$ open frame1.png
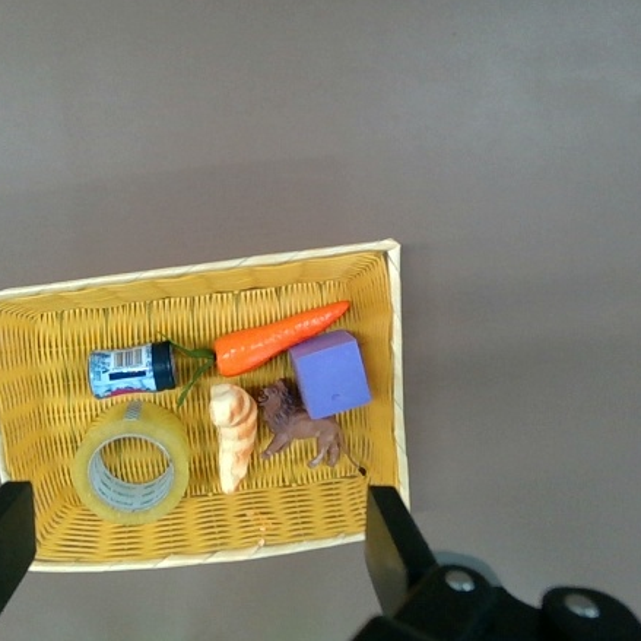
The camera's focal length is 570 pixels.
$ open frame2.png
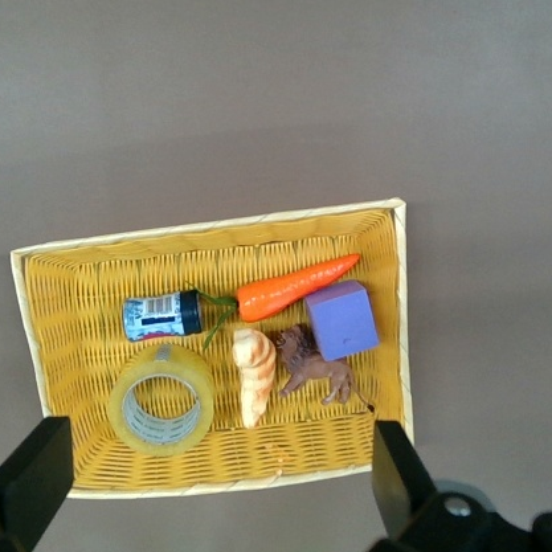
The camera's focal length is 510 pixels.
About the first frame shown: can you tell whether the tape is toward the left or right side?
Left.
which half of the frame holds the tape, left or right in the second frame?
Left.
